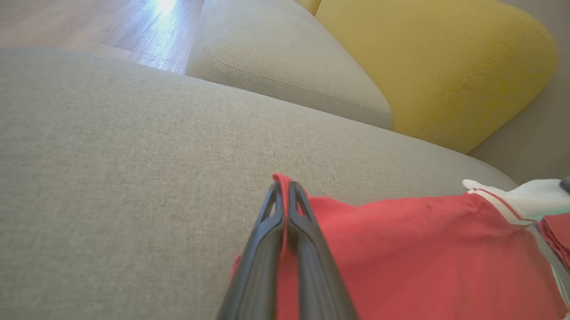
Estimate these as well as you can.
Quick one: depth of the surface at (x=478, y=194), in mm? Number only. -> 248
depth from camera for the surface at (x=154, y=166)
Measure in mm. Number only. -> 169
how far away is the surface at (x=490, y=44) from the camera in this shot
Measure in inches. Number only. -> 19.0
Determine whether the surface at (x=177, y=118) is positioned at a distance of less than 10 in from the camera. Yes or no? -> Yes
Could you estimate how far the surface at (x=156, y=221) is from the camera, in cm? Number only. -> 14.2
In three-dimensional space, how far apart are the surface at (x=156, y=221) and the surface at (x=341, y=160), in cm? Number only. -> 20.2
